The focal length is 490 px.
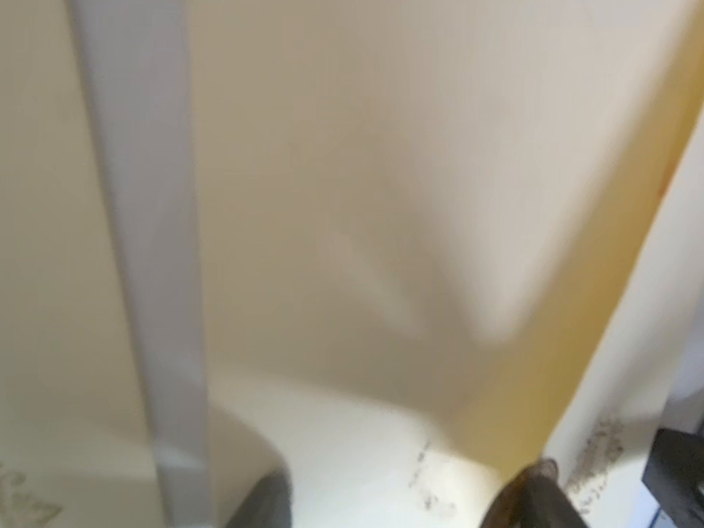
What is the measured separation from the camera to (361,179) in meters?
0.081

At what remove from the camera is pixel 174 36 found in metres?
0.066

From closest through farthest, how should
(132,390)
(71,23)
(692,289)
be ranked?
(71,23) < (132,390) < (692,289)

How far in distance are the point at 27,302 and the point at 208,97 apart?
0.129ft

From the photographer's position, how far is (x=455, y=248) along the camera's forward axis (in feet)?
0.294

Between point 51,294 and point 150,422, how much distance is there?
0.027 m

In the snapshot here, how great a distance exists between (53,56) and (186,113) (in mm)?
16

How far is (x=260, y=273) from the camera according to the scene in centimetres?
8.4

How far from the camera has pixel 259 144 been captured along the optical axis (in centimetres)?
7.5

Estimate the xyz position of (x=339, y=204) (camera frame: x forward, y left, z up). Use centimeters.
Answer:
(8.2, 0.2, 1.0)

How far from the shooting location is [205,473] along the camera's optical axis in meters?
0.098

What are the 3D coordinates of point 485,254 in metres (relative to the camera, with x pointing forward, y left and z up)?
(0.091, -0.026, 0.002)

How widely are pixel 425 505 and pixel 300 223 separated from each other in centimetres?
7.3

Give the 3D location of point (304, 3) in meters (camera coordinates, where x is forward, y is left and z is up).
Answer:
(0.068, 0.006, 0.035)

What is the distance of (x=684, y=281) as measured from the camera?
0.354ft

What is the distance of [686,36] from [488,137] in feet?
0.136

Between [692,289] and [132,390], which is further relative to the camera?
[692,289]

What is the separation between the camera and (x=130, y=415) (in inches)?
3.53

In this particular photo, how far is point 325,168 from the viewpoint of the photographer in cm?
7.9

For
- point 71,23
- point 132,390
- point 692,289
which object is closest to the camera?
point 71,23

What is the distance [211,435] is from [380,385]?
32mm

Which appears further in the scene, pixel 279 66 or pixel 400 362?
pixel 400 362

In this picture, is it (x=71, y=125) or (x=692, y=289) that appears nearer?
(x=71, y=125)
